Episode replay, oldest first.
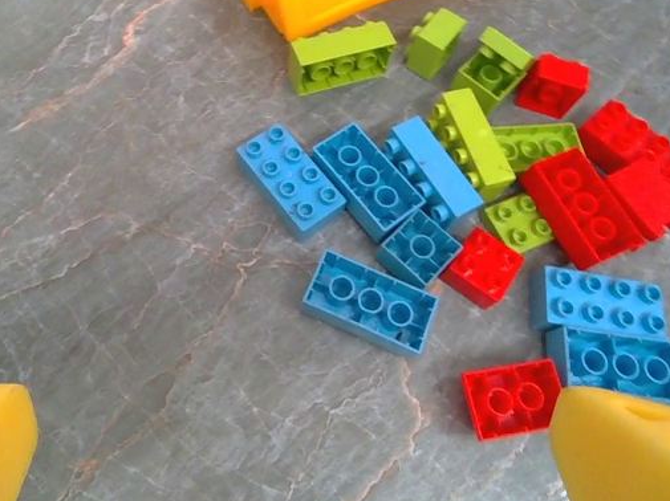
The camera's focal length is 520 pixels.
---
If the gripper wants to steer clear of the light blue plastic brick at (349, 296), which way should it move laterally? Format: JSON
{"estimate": "left"}
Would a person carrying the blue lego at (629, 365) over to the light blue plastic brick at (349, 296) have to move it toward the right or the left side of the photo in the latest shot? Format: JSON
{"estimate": "left"}
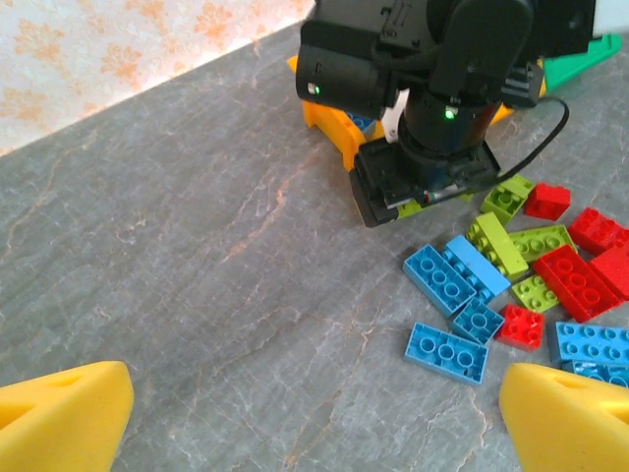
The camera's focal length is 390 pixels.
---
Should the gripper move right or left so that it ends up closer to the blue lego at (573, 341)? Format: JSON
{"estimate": "right"}
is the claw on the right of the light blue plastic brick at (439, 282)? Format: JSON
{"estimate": false}
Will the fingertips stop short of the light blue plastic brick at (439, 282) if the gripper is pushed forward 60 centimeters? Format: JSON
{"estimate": false}
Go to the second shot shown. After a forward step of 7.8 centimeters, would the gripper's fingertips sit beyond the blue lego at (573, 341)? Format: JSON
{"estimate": false}
